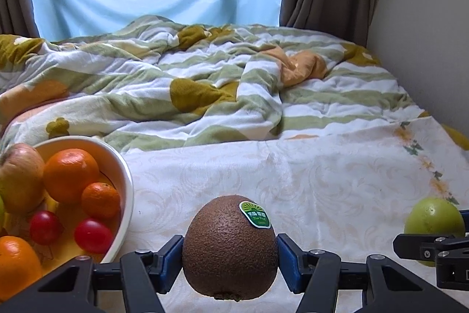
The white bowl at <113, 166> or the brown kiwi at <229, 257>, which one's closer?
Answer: the brown kiwi
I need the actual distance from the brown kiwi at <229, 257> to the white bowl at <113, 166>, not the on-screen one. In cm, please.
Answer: 18 centimetres
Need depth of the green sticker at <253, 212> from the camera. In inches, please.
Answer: 5 inches
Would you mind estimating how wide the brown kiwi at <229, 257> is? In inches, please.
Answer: 2 inches
